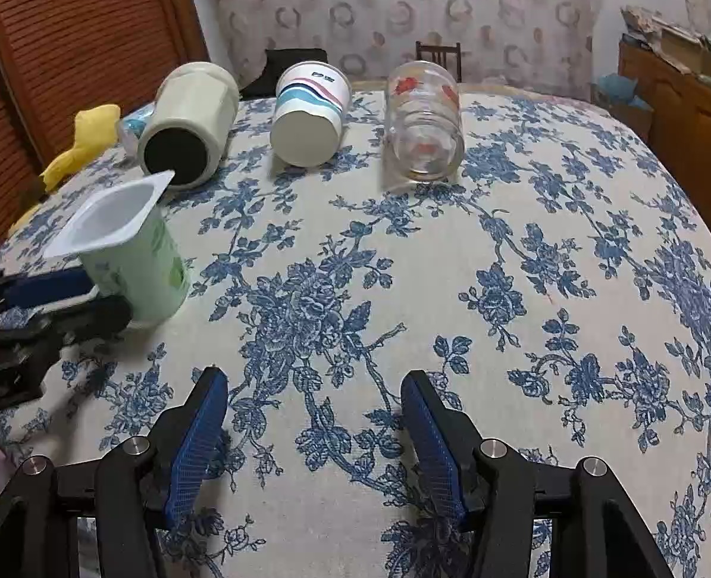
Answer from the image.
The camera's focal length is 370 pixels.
Q1. Point 97,437 is it farther from camera than point 92,222?
A) Yes B) No
A1. B) No

Q2. Point 374,238 is it farther from camera than point 87,251?
A) No B) Yes
A2. B) Yes

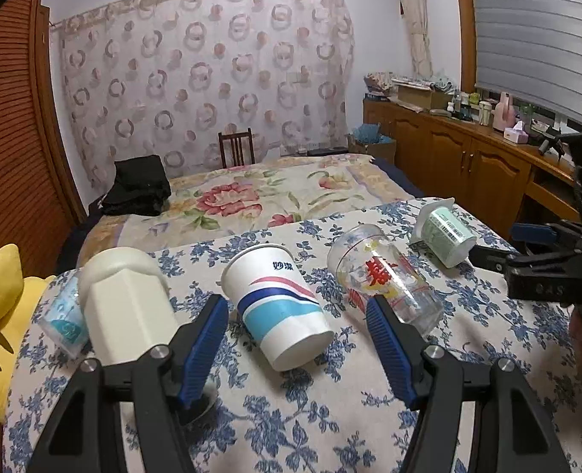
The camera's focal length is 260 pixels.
Q3. Point 456,84 is it farther from camera than point 498,89?
A) Yes B) No
A3. A) Yes

Q4. Point 360,201 is it farther from camera than point 481,115?
A) No B) Yes
A4. A) No

